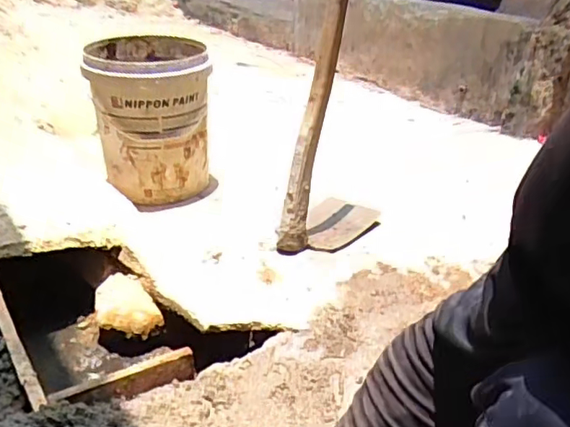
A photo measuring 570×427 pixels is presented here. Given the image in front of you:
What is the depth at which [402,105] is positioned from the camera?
2.552 m

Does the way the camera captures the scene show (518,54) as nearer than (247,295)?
No

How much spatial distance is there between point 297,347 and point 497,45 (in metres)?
1.917

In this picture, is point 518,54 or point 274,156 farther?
point 518,54

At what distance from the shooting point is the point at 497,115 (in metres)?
2.321

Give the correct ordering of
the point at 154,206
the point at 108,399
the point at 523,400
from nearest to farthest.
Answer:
the point at 523,400 → the point at 108,399 → the point at 154,206

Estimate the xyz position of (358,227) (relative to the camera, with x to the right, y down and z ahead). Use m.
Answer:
(0.175, 0.034, 1.311)

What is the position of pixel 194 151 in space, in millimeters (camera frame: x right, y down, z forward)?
(-236, -163, 1474)

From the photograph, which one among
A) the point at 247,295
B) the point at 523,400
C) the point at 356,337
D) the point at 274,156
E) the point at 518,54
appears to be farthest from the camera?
the point at 518,54

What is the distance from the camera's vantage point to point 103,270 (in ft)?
3.842

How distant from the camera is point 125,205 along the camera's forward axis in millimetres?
1383

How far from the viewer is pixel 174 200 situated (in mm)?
1502

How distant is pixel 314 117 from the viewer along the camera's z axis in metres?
1.150

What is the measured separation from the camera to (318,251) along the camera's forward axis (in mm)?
1207

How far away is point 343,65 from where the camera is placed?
9.133 feet

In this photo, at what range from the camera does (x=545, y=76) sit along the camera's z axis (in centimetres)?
206.0

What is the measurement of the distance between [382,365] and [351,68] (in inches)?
99.62

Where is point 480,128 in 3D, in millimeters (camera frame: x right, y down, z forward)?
(796, -347, 2257)

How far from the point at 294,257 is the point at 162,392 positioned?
437 millimetres

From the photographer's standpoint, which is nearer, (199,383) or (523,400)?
(523,400)

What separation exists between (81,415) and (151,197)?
0.846m

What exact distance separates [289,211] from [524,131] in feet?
4.263

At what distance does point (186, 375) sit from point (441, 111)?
196.9 centimetres
